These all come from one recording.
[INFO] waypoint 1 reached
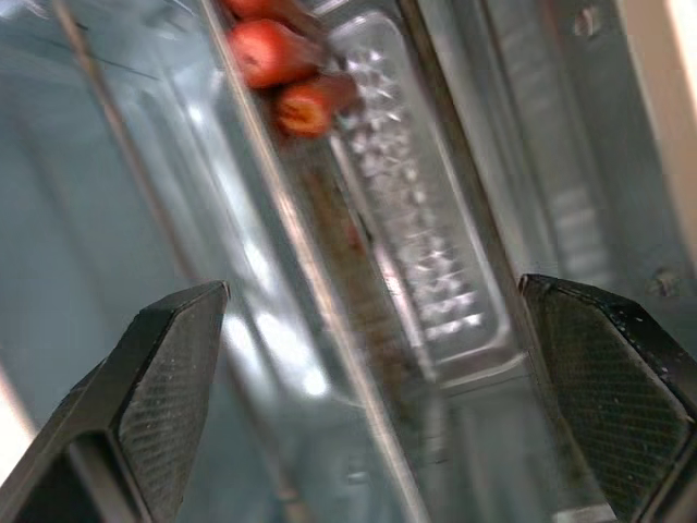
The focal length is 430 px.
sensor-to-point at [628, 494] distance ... 6.7cm
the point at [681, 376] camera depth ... 6.0cm
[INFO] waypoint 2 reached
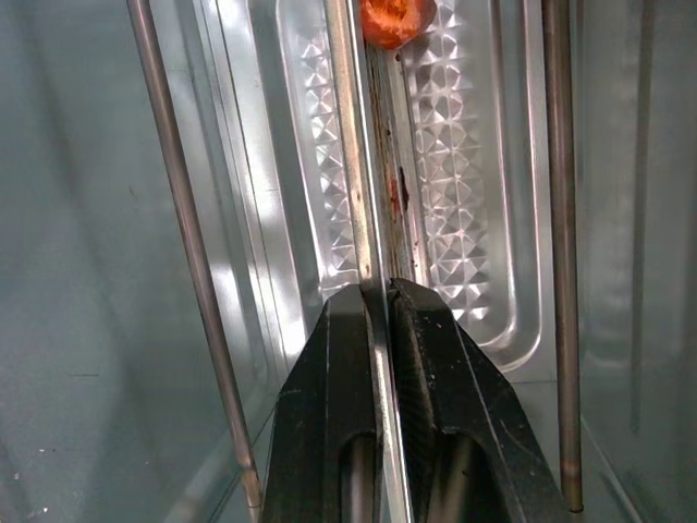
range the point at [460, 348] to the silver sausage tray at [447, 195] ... 17.7cm
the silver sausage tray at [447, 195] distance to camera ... 23.5cm
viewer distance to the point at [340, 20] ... 8.5cm
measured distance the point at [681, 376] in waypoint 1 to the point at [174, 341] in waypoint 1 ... 7.7cm
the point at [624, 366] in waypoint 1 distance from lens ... 6.6cm
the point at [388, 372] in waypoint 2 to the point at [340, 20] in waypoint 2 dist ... 7.3cm
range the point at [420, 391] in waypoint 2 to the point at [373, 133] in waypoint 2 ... 5.1cm
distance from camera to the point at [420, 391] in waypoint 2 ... 6.6cm
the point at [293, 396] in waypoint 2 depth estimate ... 6.4cm
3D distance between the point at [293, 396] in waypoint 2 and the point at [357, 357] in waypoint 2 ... 1.1cm
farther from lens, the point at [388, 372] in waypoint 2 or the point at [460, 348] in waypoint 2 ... the point at [388, 372] in waypoint 2
